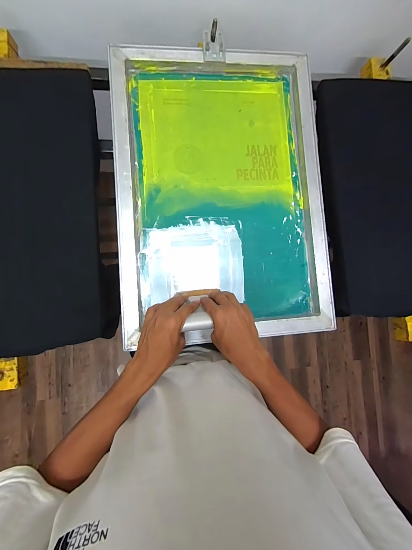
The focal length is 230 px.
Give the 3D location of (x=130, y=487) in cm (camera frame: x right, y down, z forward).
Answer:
(-6.5, 18.5, 20.0)

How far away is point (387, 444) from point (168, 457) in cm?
204.7

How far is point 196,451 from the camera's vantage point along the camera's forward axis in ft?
0.757

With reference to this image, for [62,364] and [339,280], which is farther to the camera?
[62,364]

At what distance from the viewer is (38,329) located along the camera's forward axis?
0.517 meters

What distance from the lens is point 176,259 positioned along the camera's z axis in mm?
516

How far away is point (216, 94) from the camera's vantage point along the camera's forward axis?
54.8cm

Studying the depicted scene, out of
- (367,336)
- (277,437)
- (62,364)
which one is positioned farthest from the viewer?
(367,336)

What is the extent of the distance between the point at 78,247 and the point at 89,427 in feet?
1.452

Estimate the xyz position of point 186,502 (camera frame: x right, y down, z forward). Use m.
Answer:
(-0.016, 0.184, 0.186)

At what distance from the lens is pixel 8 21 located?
58.0 centimetres

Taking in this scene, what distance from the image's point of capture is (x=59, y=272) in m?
0.563

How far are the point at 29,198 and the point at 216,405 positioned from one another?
554 mm

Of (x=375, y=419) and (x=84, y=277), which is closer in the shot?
(x=84, y=277)

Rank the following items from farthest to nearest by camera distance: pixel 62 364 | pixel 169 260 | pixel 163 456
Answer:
pixel 62 364 → pixel 169 260 → pixel 163 456

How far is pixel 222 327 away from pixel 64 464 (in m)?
0.277

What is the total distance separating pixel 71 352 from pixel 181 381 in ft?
3.808

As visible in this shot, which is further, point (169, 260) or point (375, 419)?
point (375, 419)

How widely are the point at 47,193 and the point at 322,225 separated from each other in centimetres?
64.0

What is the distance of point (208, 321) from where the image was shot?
39.7 centimetres

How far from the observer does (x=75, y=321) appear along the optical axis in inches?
23.52

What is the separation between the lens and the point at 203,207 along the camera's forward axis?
53.3 cm

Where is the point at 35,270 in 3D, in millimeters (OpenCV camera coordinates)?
(-380, -10, 509)
